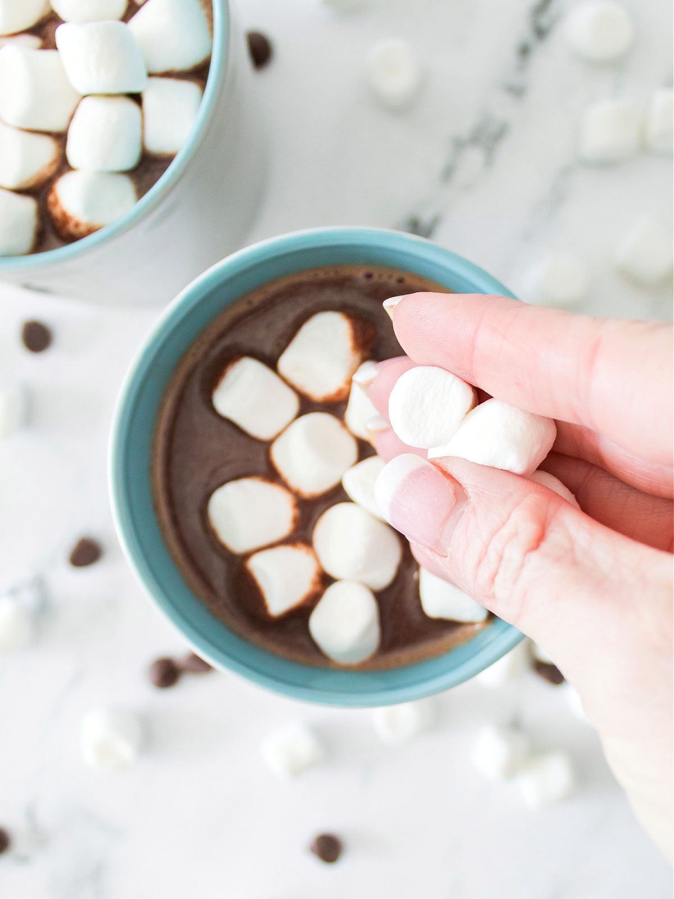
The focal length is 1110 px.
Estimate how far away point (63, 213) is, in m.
0.19
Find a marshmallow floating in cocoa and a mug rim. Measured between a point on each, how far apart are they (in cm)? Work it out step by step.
Marshmallow floating in cocoa: at (326, 355), depth ≈ 20.9 cm
Mug rim: at (155, 572), depth ≈ 20.0 cm
Difference across the image ≈ 5.0 cm
Depth difference = 20.9 - 20.0 = 0.9 cm
Total distance = √(difference across the image² + depth difference²) = √(5.0² + 0.9²) = 5.1 cm
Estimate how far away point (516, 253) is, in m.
0.23
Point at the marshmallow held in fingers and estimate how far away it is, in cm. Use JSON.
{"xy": [501, 438], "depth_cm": 17.9}
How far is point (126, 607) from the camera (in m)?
0.23
